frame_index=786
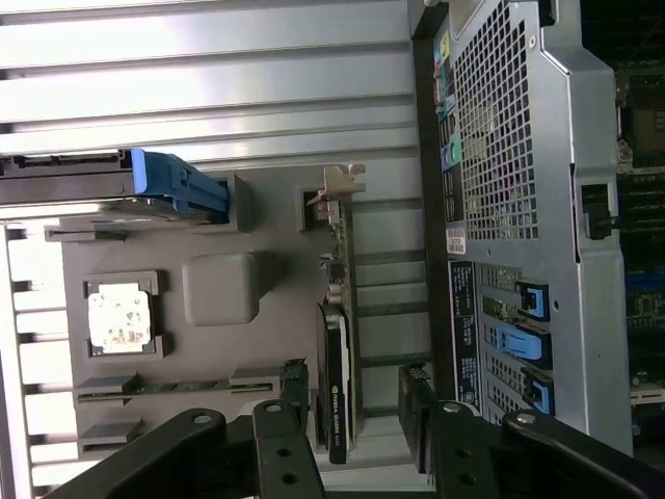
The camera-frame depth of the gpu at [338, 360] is 23.3cm.
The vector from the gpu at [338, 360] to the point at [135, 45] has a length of 27.6cm.
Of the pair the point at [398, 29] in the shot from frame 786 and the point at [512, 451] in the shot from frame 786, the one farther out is the point at [398, 29] in the shot from frame 786.
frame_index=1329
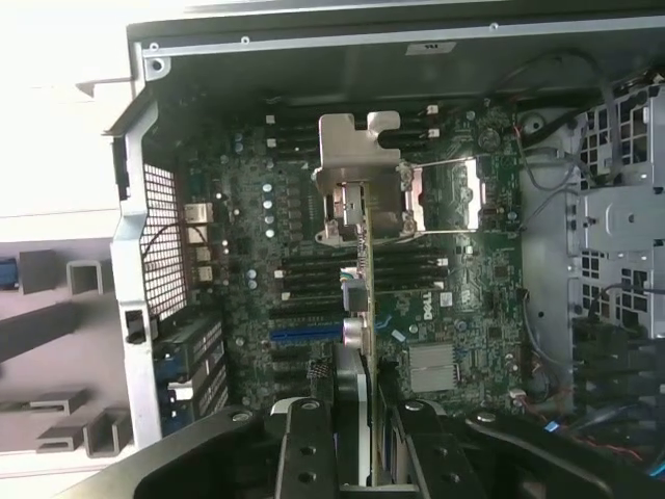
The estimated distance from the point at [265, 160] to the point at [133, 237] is 16.8cm.
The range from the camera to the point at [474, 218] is 33.3cm.
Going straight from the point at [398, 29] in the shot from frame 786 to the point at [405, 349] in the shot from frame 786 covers 24.3cm.
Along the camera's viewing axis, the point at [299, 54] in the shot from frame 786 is 30.7cm out.
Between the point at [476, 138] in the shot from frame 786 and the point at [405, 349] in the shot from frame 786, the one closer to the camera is the point at [476, 138] in the shot from frame 786.
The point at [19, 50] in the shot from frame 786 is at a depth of 30.6cm.
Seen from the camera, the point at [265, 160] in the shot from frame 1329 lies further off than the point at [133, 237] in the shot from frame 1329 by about 14.1cm.
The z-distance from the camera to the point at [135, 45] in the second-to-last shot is 30.6cm.
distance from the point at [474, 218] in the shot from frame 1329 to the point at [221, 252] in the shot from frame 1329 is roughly 22.1cm
